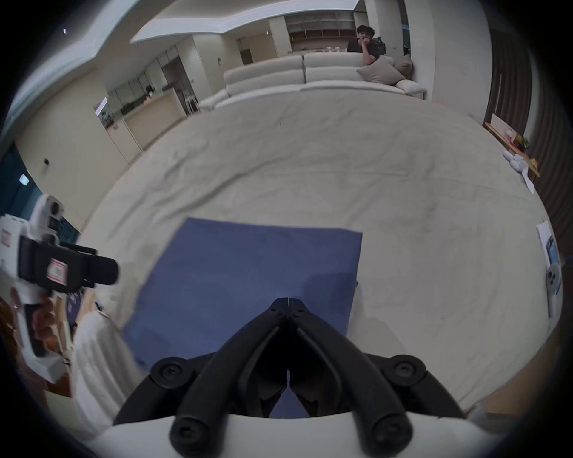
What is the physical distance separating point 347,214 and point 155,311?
286mm

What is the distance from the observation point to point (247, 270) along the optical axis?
0.18m

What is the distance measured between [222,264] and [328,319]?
0.438 ft

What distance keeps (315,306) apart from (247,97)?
2202 millimetres

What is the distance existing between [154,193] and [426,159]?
0.62 metres

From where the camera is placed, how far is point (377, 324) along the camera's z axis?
13.1cm

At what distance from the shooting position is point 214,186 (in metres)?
0.29

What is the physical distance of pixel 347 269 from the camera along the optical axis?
6.35 inches

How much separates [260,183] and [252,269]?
0.14 m

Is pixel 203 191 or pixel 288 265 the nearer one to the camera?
pixel 288 265

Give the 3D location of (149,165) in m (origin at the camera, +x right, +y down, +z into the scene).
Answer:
(-0.536, -0.247, 0.490)

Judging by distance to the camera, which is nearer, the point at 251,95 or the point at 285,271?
the point at 285,271

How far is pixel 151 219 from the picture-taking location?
0.28 m

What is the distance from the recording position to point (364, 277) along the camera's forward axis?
0.16 meters

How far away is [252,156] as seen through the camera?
0.32m

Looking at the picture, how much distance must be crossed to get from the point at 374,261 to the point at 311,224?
8.6 cm

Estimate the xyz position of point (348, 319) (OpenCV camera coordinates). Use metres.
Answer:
(0.059, 0.085, 0.139)

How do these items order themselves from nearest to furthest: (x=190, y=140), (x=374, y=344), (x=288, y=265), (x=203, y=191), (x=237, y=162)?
(x=374, y=344) < (x=288, y=265) < (x=203, y=191) < (x=237, y=162) < (x=190, y=140)

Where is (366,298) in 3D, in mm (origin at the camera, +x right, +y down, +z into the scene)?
(80, 69, 148)

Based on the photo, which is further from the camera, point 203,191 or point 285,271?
point 203,191

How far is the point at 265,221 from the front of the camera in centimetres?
22.2

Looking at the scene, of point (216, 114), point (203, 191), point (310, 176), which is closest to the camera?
point (310, 176)

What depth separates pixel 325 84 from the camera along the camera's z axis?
1332 millimetres
